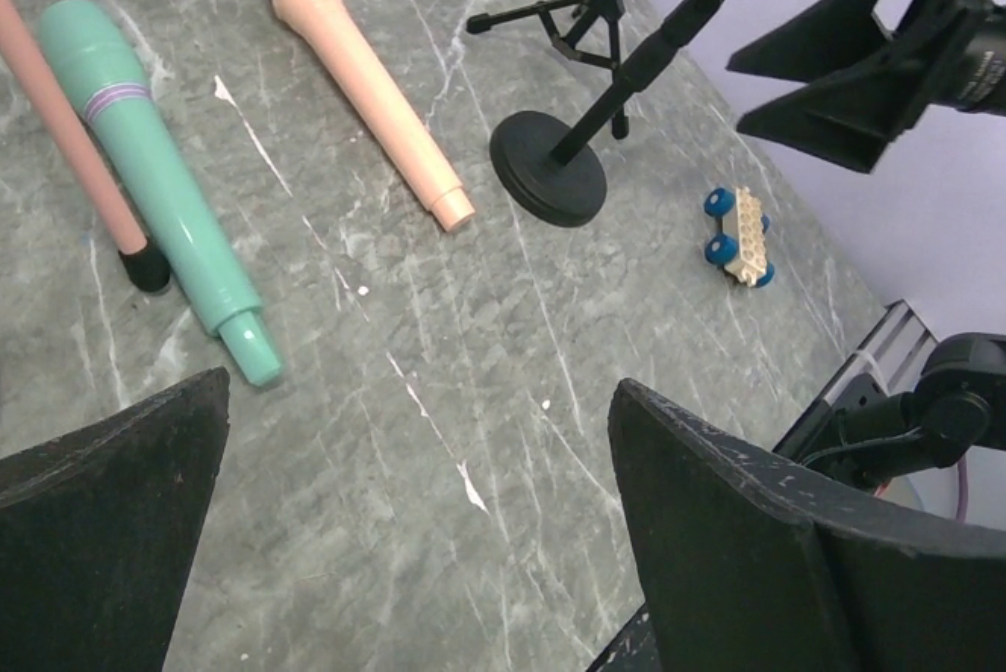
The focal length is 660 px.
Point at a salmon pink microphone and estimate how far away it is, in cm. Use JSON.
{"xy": [309, 8], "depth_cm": 45.3}
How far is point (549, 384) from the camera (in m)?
0.45
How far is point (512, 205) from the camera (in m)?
0.51
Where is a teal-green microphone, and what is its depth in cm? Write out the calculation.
Position in the image: (85, 49)
Edge pixels: (58, 3), (278, 374)
Apparent size = √((278 - 58)² + (374 - 3)²) = 431 px
Actual size ≈ 23.3 cm
Distance = focal length × actual size / apparent size = 660 × 23.3 / 431 = 35.7 cm
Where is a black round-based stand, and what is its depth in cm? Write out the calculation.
Position in the image: (559, 193)
Edge pixels: (502, 123), (594, 216)
Apparent size = √((594 - 502)² + (216 - 123)²) = 131 px
Actual size ≈ 10.6 cm
Distance = focal length × actual size / apparent size = 660 × 10.6 / 131 = 53.4 cm
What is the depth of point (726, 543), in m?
0.09
